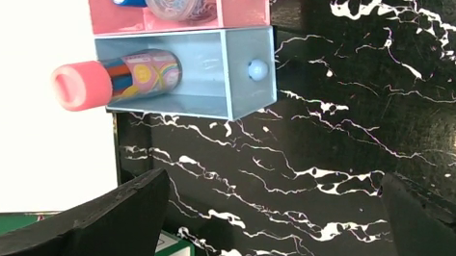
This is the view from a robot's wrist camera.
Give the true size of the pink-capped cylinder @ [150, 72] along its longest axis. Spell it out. Thirteen centimetres.
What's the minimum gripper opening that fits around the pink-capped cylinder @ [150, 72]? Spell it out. Four centimetres.
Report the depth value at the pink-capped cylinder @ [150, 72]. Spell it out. Thirty-eight centimetres.
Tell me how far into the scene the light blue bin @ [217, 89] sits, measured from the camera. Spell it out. Forty centimetres.
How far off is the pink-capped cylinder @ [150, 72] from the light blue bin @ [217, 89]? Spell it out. Seven centimetres.
